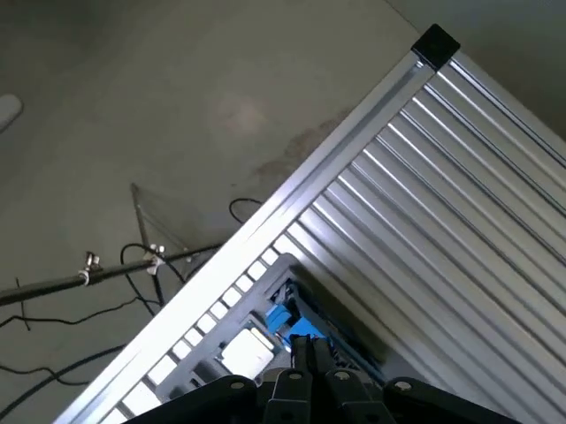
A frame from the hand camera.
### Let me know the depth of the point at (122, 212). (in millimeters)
1251 millimeters

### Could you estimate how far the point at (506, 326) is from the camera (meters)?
0.367 meters

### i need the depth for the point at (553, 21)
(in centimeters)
81.5 centimeters

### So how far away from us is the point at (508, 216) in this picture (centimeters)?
37.2 centimeters

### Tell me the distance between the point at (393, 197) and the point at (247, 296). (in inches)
7.5 inches

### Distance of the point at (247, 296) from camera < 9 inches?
no

